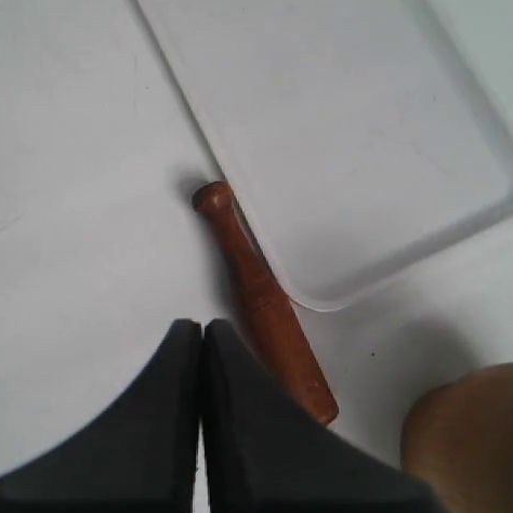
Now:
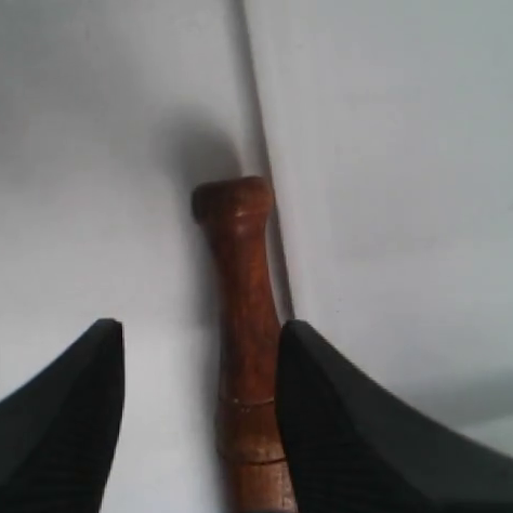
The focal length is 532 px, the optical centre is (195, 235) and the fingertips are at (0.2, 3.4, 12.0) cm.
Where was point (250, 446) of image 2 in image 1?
[255, 305]
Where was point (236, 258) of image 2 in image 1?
[220, 219]
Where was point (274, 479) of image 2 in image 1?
[270, 316]
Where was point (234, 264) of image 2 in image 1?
[220, 222]
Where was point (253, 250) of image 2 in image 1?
[227, 213]
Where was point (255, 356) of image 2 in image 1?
[244, 262]
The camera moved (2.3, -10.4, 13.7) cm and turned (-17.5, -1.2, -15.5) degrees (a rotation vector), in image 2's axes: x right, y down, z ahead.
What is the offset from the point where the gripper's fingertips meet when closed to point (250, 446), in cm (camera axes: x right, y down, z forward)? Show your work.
Match in image 1: (255, 305)
Lens distortion: small
Corrected for the turn = (255, 305) rotated by (17.5, 1.2, 15.5) degrees = (267, 158)
Shift in y = 158 − 446 = -288 px
Pixels from centre = 158 − 235 = -77 px
Depth = (focal length × move down − pixels from centre × move ahead) ÷ shift = (532 × (-10.4) − (-77) × 13.7) ÷ (-288) = (-5532.8 − (-1054.9)) ÷ (-288) = -4477.9 ÷ (-288) = 15.5 cm
Right of the camera = (x − centre x) × depth ÷ focal length = (250 − 195) × 15.5 ÷ 532 = 1.6 cm
Down from the camera = (y − centre y) × depth ÷ focal length = (446 − 235) × 15.5 ÷ 532 = 6.1 cm
From the fingertips = (right, down, depth) − fingertips = (1.6, 6.1, 15.5) − (0.2, 3.4, 12.0) = (1.4, 2.7, 3.5) cm
Between the fingers? no
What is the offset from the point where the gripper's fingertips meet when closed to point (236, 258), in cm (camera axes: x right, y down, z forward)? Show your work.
Match in image 1: (220, 219)
Lens distortion: small
Corrected for the turn = (220, 219) rotated by (17.5, 1.2, 15.5) degrees = (259, 61)
Shift in y = 61 − 258 = -197 px
Pixels from centre = 61 − 235 = -174 px
Depth = (focal length × move down − pixels from centre × move ahead) ÷ shift = (532 × (-10.4) − (-174) × 13.7) ÷ (-197) = (-5532.8 − (-2383.8)) ÷ (-197) = -3149 ÷ (-197) = 16.0 cm
Right of the camera = (x − centre x) × depth ÷ focal length = (236 − 195) × 16.0 ÷ 532 = 1.2 cm
Down from the camera = (y − centre y) × depth ÷ focal length = (258 − 235) × 16.0 ÷ 532 = 0.7 cm
From the fingertips = (right, down, depth) − fingertips = (1.2, 0.7, 16.0) − (0.2, 3.4, 12.0) = (1.0, -2.7, 4.0) cm
Between the fingers? no
